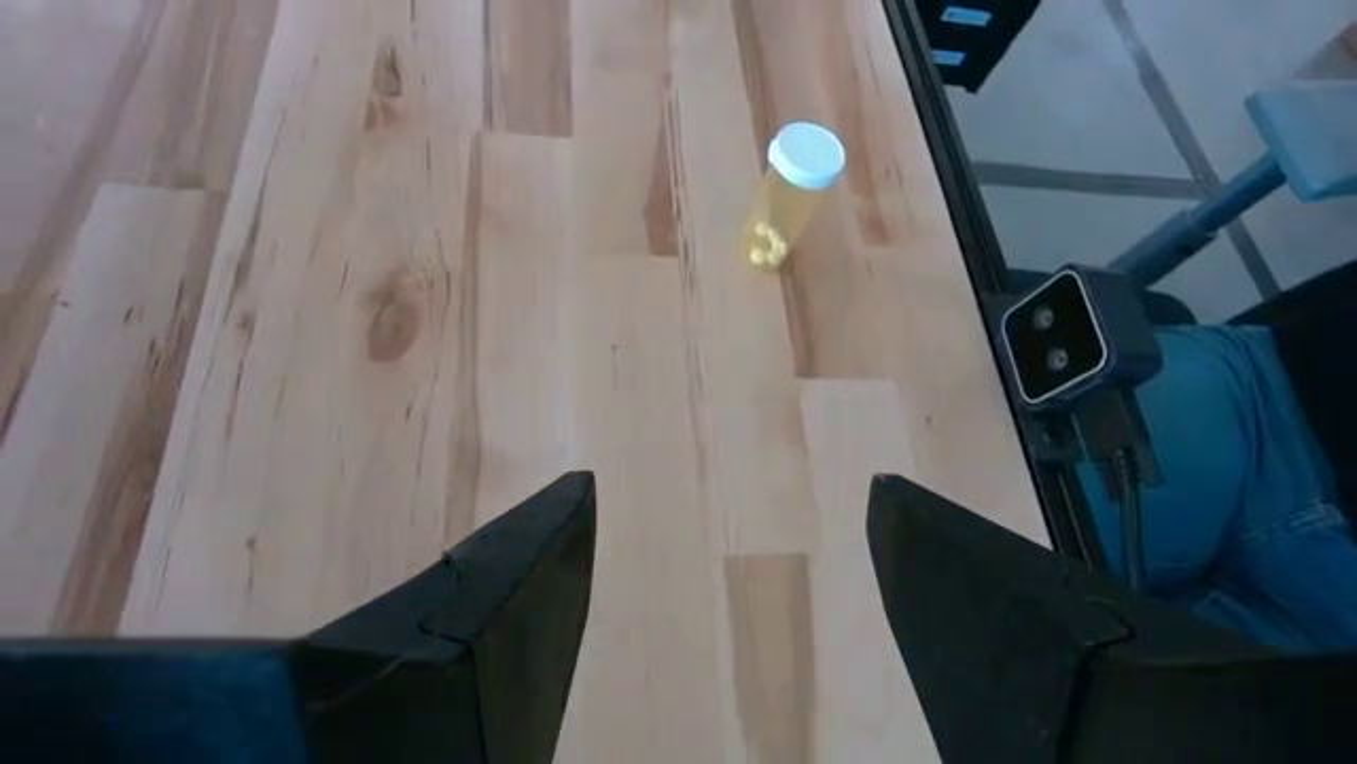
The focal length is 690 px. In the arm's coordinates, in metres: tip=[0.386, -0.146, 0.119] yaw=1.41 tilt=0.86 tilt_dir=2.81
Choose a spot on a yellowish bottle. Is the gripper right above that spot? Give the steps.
Yellowish bottle: pixel (798, 179)
Where the gripper would land: (638, 636)
Error right in the picture ≈ 0.046 m
Error up in the picture ≈ 0.148 m
Picture right, in the arm's axes = (cos(yaw), sin(yaw)) = (cos(1.41), sin(1.41)) = (0.160, 0.987)
Picture up, in the arm's axes = (-sin(yaw), cos(yaw)) = (-0.987, 0.160)
Move = error right × picture right + error up × picture up = 0.046 × (0.160, 0.987) + 0.148 × (-0.987, 0.160) = (-0.139, 0.069) m
New position = tip + move = (0.386, -0.146) + (-0.139, 0.069) = (0.247, -0.077) m
Length of the move = √((-0.139)² + 0.069²) = 0.155 m
Lined up (within 0.02 m)? 0.155 ≥ 0.02, so no
